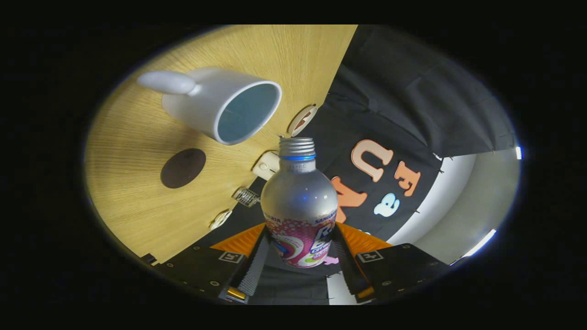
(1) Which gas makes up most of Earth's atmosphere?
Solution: Nitrogen
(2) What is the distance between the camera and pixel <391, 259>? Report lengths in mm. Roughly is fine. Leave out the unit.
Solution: 57
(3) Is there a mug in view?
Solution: Yes, there is.
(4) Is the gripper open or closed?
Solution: Partly open, around a bottle
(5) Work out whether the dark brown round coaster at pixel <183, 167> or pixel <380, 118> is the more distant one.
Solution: pixel <380, 118>
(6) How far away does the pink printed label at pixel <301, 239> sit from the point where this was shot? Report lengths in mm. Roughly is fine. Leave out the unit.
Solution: 111
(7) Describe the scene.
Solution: A wide fisheye view shows a gripper with orange-lined fingers at a silver bottle with a printed label. A pale mug and a dark round disc are on a light wood surface, along with a few small items. Colourful letter shapes lie on black cloth to the right.
